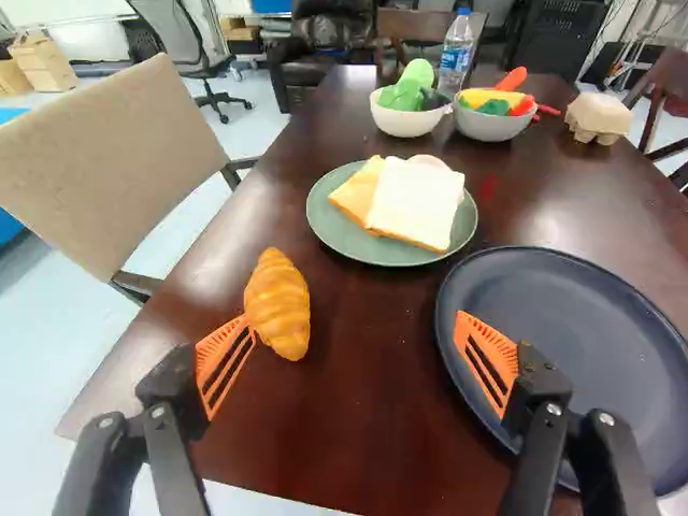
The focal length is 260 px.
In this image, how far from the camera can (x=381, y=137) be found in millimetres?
574

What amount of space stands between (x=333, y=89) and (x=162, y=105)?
476mm

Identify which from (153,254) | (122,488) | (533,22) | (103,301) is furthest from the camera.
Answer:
(533,22)

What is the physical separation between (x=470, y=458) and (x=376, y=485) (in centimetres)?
7.8

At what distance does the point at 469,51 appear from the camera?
1.831 feet

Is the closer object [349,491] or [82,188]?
[349,491]

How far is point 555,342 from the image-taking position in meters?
0.27

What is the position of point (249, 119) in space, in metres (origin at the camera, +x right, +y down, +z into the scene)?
(-1.048, -1.496, 2.554)

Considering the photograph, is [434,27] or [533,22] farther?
[533,22]

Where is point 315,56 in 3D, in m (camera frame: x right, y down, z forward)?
(-0.335, -1.834, 2.185)

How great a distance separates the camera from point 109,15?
10.130 feet

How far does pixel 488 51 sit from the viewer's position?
2.58 m

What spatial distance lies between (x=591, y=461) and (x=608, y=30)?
14.644 feet

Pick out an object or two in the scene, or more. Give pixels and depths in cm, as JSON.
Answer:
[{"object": "green plate", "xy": [324, 228], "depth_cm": 36.9}, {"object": "egg carton", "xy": [599, 115], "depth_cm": 51.6}, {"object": "croissant", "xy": [278, 305], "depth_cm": 23.1}, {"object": "bottle", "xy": [456, 55], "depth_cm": 55.4}, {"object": "empty dark plate", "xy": [585, 334], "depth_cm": 26.9}]

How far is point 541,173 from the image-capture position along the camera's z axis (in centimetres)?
47.8

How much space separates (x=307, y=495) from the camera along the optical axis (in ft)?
0.62

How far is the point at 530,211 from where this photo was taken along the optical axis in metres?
0.41

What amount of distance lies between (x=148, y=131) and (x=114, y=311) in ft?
3.40
